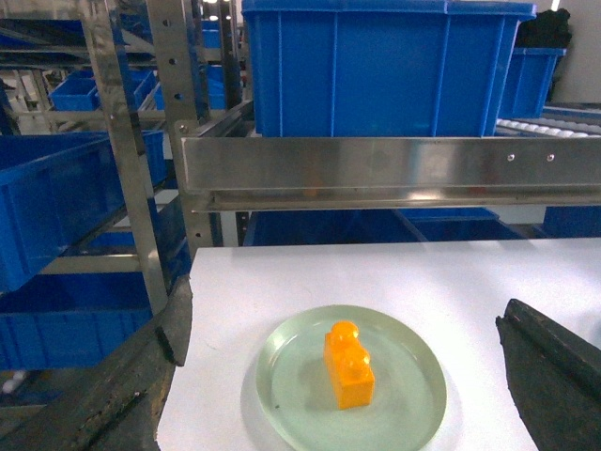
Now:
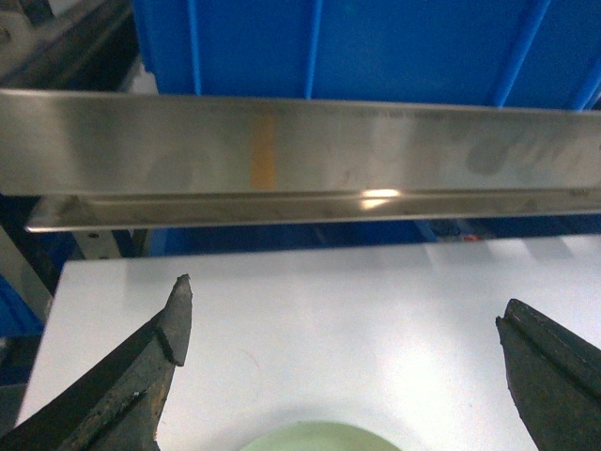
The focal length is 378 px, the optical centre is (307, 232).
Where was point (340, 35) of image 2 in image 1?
[345, 107]
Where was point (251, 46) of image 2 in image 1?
[305, 115]
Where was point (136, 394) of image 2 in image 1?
on the gripper
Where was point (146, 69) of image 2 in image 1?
[258, 131]
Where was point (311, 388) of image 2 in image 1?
[343, 303]
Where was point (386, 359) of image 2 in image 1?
[391, 293]
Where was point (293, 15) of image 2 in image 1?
[323, 100]
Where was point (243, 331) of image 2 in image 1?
[301, 278]
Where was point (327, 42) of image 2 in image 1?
[339, 111]
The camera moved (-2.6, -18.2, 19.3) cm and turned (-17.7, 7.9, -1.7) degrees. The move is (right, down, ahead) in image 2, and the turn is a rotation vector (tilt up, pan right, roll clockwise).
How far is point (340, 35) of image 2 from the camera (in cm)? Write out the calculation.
In image 1: (345, 107)
Lens distortion: small
With the camera's turn undone = (345, 107) rotated by (17.7, -7.9, 1.7) degrees = (301, -41)
Disparity in y = -41 − 35 = -76 px
Pixels from centre = -41 − 232 = -273 px
Depth = (focal length × move down − pixels from centre × move ahead) ÷ disparity = (378 × (-18.2) − (-273) × 19.3) ÷ (-76) = (-6879.6 − (-5268.9)) ÷ (-76) = -1610.7 ÷ (-76) = 21.2 cm
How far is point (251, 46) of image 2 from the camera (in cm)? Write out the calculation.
In image 1: (305, 115)
Lens distortion: small
With the camera's turn undone = (305, 115) rotated by (17.7, -7.9, 1.7) degrees = (253, -35)
Disparity in y = -35 − 46 = -81 px
Pixels from centre = -35 − 232 = -267 px
Depth = (focal length × move down − pixels from centre × move ahead) ÷ disparity = (378 × (-18.2) − (-267) × 19.3) ÷ (-81) = (-6879.6 − (-5153.1)) ÷ (-81) = -1726.5 ÷ (-81) = 21.3 cm
